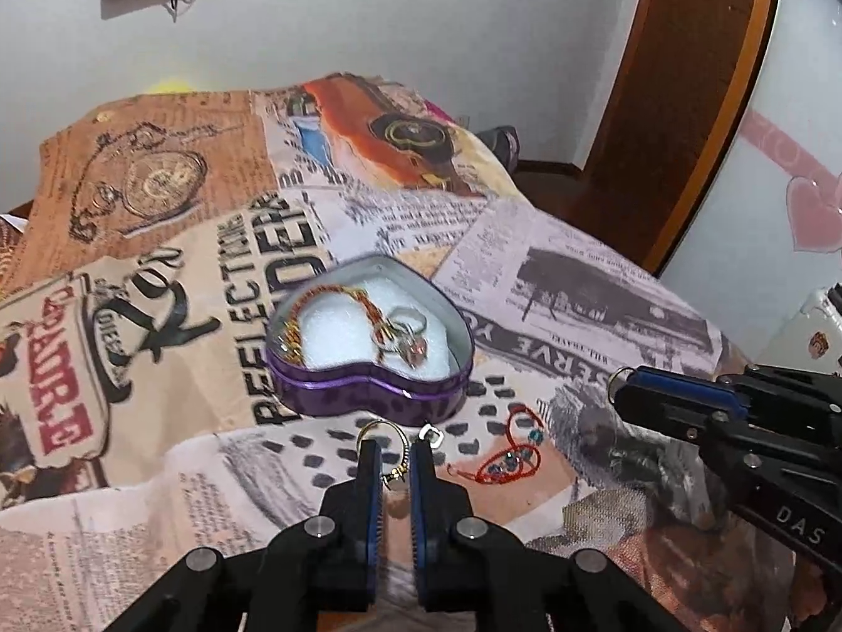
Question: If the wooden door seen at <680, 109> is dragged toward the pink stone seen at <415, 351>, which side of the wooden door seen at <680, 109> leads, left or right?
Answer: left

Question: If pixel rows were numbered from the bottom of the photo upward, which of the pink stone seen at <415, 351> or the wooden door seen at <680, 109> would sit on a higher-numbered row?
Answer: the wooden door

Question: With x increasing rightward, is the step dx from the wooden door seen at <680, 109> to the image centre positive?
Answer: no

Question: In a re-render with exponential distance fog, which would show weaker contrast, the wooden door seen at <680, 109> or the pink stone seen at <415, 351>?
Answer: the wooden door

